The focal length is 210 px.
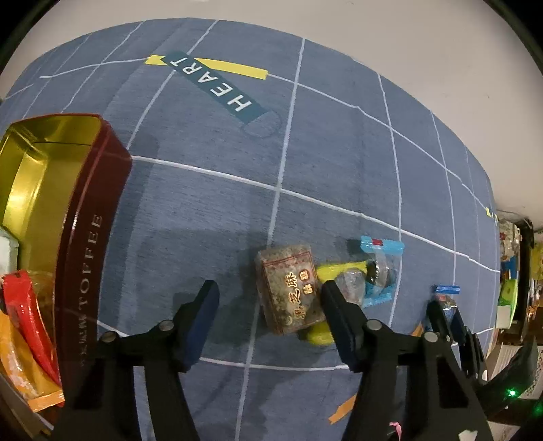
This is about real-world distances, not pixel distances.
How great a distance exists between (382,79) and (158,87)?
29.9 cm

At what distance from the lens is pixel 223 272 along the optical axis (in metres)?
0.131

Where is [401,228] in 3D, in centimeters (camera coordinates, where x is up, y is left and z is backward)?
(0.2, -12.6, -17.5)

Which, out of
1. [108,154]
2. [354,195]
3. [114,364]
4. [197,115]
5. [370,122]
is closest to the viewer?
[114,364]

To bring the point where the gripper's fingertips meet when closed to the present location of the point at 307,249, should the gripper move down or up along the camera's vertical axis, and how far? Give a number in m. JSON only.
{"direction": "up", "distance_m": 0.023}

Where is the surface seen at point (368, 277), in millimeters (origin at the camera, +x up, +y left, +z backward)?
(-33, -69, -134)

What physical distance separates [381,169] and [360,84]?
128mm

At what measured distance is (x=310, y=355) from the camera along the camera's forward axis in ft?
0.440

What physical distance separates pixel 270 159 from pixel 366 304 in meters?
0.136

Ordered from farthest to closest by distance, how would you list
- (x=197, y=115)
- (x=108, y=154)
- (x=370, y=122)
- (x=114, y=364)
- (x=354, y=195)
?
1. (x=370, y=122)
2. (x=354, y=195)
3. (x=197, y=115)
4. (x=108, y=154)
5. (x=114, y=364)

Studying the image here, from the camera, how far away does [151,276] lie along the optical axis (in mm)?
119

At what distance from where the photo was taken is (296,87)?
17.5cm

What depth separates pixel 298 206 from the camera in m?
0.152

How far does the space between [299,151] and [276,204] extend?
5.1cm

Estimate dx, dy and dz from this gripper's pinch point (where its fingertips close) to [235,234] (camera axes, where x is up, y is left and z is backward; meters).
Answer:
(0.032, 0.023, -0.007)

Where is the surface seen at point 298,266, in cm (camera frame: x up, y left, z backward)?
(-2.1, -1.6, -11.9)

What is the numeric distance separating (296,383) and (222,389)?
55 millimetres

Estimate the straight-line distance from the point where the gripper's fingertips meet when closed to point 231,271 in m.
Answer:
0.026

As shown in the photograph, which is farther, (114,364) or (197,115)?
(197,115)

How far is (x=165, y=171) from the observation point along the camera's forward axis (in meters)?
0.133

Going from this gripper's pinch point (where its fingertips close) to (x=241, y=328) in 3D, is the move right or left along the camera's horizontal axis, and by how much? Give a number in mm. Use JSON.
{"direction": "left", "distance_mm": 19}

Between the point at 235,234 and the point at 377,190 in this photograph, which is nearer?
the point at 235,234

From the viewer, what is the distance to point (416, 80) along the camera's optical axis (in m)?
0.204

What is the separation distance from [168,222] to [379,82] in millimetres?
318

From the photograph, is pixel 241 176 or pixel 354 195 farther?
pixel 354 195

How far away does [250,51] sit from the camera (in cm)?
17.2

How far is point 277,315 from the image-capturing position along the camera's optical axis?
0.114 m
